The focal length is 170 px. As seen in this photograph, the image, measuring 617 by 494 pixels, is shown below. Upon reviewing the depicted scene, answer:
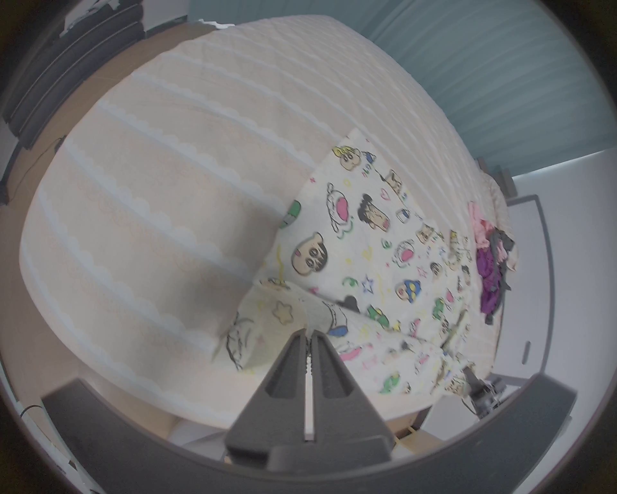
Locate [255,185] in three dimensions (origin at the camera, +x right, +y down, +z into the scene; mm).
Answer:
(-55, -67, 169)

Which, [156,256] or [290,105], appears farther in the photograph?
[290,105]

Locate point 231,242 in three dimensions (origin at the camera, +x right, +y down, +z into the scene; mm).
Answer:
(-73, -4, 152)

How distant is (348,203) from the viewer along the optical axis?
8.34 inches

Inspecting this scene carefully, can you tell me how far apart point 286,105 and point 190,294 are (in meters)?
0.272

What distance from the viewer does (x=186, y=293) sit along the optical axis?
0.423ft

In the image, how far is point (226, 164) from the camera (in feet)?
0.520

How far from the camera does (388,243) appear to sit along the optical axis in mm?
233

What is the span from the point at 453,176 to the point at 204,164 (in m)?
0.702

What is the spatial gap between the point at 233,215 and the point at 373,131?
30.3 cm

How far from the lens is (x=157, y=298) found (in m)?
0.117

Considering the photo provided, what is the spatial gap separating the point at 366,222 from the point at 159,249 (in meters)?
0.240

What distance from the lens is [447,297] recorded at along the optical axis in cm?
30.2

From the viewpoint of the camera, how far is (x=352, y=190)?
0.713 ft

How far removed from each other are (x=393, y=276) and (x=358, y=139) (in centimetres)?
22.1

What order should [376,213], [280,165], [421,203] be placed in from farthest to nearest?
[421,203] → [376,213] → [280,165]

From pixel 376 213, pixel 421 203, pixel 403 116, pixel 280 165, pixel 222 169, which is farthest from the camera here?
pixel 403 116

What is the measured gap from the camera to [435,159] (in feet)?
1.261

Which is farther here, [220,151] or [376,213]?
[376,213]

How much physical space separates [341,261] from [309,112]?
227mm

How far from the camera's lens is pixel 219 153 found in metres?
0.157

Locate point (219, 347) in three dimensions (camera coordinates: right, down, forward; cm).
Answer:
(-8.3, 9.5, 13.2)
